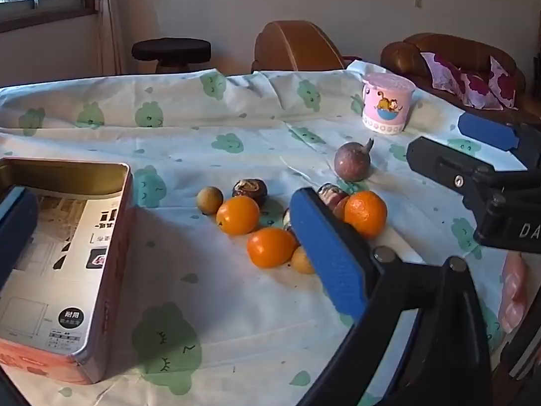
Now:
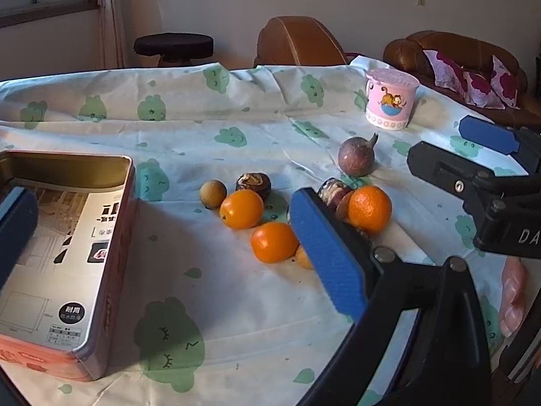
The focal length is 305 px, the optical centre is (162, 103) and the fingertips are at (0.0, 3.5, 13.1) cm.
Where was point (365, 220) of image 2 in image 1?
[361, 225]
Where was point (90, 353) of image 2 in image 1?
[89, 357]
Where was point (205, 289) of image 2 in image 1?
[202, 294]
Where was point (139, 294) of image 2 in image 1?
[137, 299]
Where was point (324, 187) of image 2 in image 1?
[320, 192]
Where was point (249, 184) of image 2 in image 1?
[245, 190]
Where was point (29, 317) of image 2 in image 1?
[28, 322]
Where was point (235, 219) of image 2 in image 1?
[232, 225]
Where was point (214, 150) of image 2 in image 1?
[211, 157]
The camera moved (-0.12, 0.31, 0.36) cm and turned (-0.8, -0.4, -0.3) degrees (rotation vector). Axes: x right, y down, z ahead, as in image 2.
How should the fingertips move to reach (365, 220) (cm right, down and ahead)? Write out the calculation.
Match in image 1: (361, 225)
Lens distortion: too large to triangulate
Estimated depth ≈ 20.3 cm
Right of the camera ≈ 17.2 cm
Down from the camera ≈ 10.0 cm
From the fingertips = (right, down, depth) - fingertips = (17.2, 10.0, 20.3) - (0.0, 3.5, 13.1) = (17.2, 6.5, 7.2) cm
Between the fingers? no
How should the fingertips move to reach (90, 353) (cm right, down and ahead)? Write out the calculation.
Match in image 1: (89, 357)
Lens distortion: too large to triangulate
Estimated depth ≈ 11.1 cm
Right of the camera ≈ -3.6 cm
Down from the camera ≈ 12.5 cm
From the fingertips = (right, down, depth) - fingertips = (-3.6, 12.5, 11.1) - (0.0, 3.5, 13.1) = (-3.6, 9.0, -2.0) cm
Between the fingers? no
